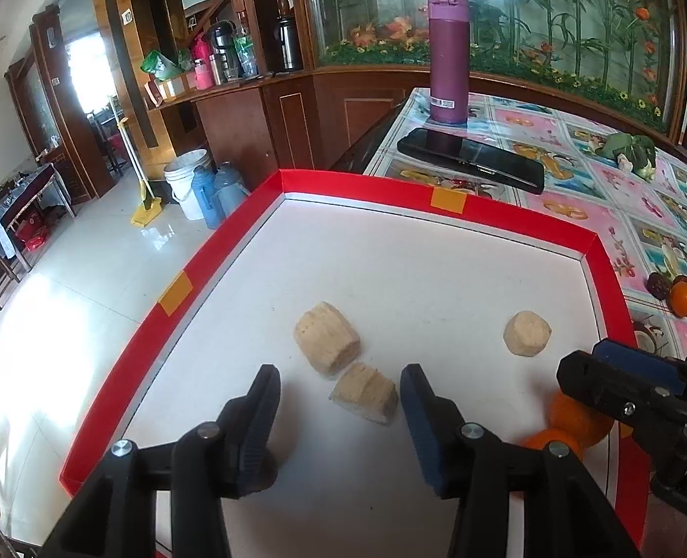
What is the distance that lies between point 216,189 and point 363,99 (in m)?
0.820

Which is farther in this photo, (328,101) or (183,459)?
(328,101)

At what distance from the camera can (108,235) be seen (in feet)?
5.940

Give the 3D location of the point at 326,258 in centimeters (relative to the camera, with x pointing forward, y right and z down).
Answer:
(19.4, -1.1, -1.3)

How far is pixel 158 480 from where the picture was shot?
5.7 centimetres

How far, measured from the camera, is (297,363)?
14.4cm

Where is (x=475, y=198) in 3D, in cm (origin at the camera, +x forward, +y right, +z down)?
(19.6, 9.3, -5.7)

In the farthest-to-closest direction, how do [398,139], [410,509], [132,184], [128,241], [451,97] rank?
[132,184] → [128,241] → [451,97] → [398,139] → [410,509]

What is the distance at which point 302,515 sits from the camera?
0.095 meters

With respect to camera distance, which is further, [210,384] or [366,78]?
[366,78]

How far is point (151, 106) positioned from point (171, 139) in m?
0.278

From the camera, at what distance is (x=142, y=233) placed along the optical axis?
1.721 metres

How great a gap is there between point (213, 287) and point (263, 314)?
43 mm

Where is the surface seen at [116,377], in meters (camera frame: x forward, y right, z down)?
(0.115, -0.113, 0.048)

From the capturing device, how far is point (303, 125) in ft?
4.340

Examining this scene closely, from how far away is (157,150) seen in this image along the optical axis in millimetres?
1631

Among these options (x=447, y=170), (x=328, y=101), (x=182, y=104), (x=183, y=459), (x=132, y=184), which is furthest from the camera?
(x=132, y=184)

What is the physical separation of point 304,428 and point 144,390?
92 millimetres

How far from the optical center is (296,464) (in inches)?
4.33

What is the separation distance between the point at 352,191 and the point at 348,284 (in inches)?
3.36

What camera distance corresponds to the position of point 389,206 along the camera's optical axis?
22.4cm

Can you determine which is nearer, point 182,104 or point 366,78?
point 366,78

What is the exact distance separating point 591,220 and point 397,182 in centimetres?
20.9
